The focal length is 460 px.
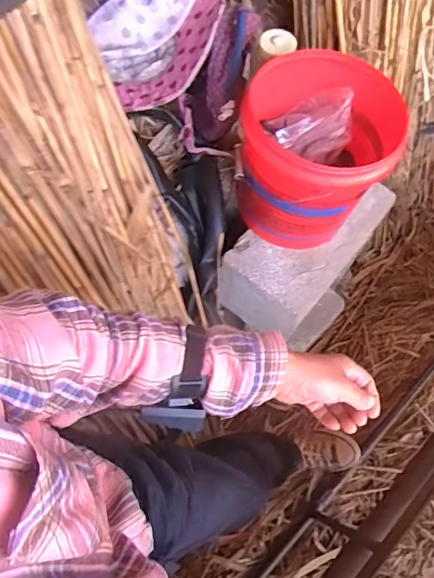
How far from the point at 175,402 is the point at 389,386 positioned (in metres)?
1.076

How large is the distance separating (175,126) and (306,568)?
1.096 metres

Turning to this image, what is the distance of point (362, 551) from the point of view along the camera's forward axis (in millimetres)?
925

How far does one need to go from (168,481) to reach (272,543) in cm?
72.2

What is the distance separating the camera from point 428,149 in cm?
141.7

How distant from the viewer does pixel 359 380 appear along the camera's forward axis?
513mm

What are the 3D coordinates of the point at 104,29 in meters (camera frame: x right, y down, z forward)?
(-0.219, -0.504, 0.901)

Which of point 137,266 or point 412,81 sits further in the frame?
point 412,81

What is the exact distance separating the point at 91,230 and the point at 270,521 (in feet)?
3.089

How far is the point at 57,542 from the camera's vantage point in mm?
264

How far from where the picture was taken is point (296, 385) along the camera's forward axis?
47.0 centimetres

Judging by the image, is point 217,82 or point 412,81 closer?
point 217,82

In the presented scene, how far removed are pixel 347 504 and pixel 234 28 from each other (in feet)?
3.837

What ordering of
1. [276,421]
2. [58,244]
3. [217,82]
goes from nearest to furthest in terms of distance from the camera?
[58,244], [217,82], [276,421]

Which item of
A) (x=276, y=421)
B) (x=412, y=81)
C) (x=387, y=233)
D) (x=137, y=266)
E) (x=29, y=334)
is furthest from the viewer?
(x=387, y=233)

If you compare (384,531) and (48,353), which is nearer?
(48,353)

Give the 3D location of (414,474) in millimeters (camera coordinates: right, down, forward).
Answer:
(443, 416, 1041)

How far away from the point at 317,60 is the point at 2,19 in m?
0.531

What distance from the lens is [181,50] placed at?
928mm

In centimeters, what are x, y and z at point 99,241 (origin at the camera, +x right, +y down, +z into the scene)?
(-16.5, -6.6, 64.8)

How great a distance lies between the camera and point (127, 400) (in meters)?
0.438

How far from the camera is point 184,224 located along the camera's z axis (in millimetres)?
982

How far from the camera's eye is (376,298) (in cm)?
148.1
